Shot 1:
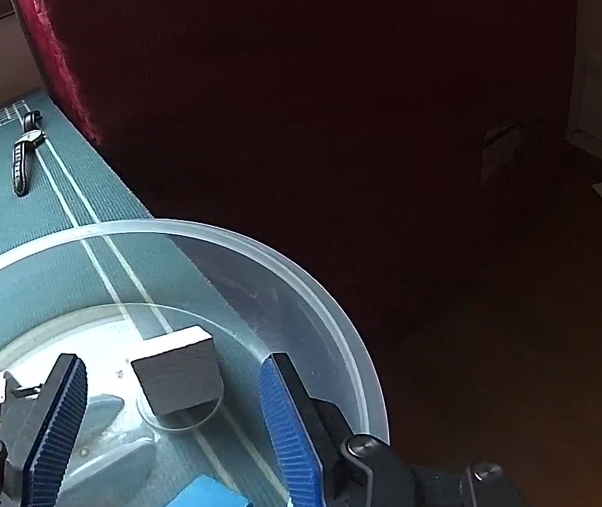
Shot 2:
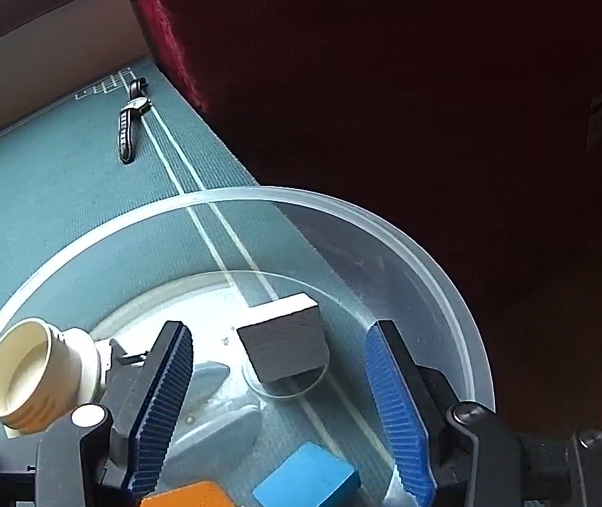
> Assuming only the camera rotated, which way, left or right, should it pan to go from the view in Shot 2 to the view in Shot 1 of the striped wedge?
Right
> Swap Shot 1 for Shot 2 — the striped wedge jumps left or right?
Right
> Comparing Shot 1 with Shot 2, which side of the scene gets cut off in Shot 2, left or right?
Right
